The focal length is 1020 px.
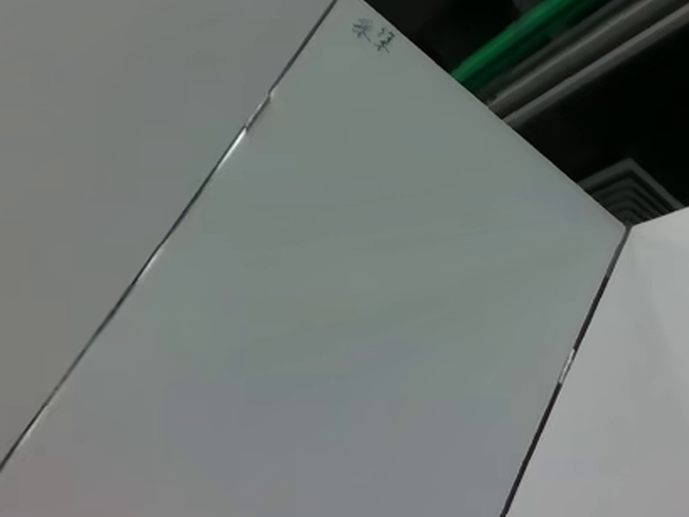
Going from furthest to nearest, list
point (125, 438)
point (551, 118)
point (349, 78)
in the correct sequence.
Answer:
point (551, 118) > point (349, 78) > point (125, 438)

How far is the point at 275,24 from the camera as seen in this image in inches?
35.67

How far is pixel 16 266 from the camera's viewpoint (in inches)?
29.24

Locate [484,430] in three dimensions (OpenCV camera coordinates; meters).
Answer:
(0.126, 0.154, 0.911)

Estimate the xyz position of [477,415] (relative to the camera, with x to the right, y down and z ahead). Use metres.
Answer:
(0.120, 0.141, 0.911)

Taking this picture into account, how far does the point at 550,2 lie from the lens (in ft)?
7.81

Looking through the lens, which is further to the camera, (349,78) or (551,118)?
(551,118)

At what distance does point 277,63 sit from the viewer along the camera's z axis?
89.7cm

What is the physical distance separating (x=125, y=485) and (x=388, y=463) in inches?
8.84

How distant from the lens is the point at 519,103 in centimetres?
257.4

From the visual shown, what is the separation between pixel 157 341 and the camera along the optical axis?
0.78 meters

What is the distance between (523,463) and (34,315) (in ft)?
1.48

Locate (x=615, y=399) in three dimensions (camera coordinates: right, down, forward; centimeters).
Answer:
(23.6, 12.3, 88.3)

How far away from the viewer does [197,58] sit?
85.9 centimetres

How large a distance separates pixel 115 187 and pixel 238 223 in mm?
104

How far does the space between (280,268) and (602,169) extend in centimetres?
209.8

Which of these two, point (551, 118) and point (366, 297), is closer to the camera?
point (366, 297)

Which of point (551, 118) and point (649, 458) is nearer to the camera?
point (649, 458)

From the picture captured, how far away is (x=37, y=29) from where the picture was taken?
795 millimetres

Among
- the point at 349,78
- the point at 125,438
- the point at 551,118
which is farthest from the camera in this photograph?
the point at 551,118

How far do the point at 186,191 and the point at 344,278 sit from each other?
15.6 cm

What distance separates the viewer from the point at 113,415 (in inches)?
29.58

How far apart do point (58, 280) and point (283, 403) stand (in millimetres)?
201
